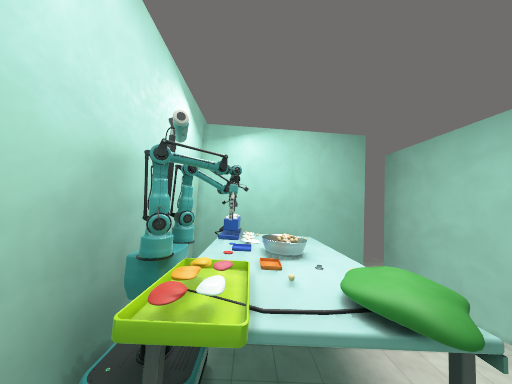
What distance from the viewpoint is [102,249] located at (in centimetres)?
105.6

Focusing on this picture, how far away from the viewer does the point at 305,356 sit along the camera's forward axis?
1.373m

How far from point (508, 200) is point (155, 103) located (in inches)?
132.20

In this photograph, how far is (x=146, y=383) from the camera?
57.8 cm

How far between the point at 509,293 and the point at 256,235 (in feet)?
7.982

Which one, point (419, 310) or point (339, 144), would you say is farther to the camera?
point (339, 144)

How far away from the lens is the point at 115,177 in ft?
3.676

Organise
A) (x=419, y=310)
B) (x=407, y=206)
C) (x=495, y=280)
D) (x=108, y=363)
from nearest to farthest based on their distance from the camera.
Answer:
(x=419, y=310) → (x=108, y=363) → (x=495, y=280) → (x=407, y=206)

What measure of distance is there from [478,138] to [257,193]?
2.659 meters

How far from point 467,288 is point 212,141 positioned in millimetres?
3703

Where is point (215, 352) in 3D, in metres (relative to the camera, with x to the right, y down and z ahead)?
(-0.305, 1.209, 1.357)

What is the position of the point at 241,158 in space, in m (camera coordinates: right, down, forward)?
(-0.236, -0.544, 2.927)

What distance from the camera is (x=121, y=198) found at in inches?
46.62

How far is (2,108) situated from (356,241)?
11.564 feet

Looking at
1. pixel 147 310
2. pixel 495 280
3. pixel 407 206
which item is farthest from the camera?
pixel 407 206

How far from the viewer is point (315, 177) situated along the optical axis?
9.654 feet

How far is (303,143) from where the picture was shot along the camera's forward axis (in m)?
2.977

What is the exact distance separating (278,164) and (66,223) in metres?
2.515

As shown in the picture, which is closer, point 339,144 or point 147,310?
point 147,310

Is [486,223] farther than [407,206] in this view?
No

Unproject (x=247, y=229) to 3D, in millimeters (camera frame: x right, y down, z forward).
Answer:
(-134, 593, 2849)

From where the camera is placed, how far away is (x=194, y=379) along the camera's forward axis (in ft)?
2.984

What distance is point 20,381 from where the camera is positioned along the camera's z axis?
0.701 m
